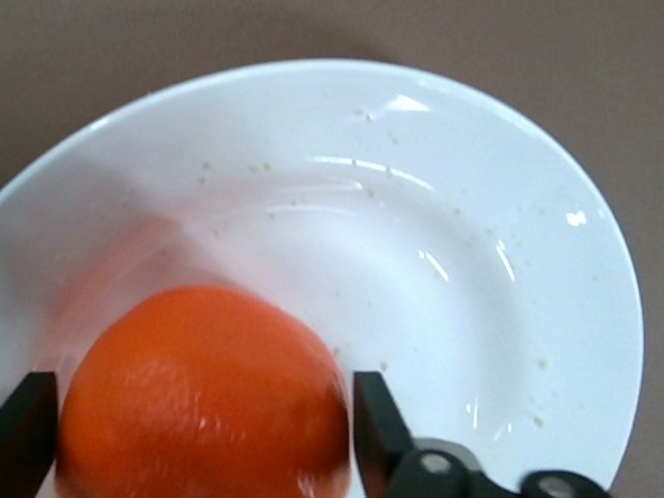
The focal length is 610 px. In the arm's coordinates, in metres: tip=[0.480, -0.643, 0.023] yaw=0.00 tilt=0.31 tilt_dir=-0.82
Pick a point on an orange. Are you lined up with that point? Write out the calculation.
Orange: at (204, 424)
Spot straight below the gripper: (192, 338)
Gap right in the picture ≈ -0.005 m
Gap up in the picture ≈ 0.022 m (as if seen from straight overhead; perspective puts the point's pixel below the landing spot)
Picture right, in the arm's axes = (cos(yaw), sin(yaw)) = (cos(0.00), sin(0.00)) = (1.000, 0.000)
Picture up, in the arm's axes = (-sin(yaw), cos(yaw)) = (0.000, 1.000)
Move = gap right × picture right + gap up × picture up = -0.005 × (1.000, 0.000) + 0.022 × (0.000, 1.000) = (-0.005, 0.022) m
New position = tip + move = (0.480, -0.643) + (-0.005, 0.022) = (0.475, -0.621) m
Length of the move = √((-0.005)² + 0.022²) = 0.023 m
Lined up (within 0.02 m)? 0.023 ≥ 0.02, so no
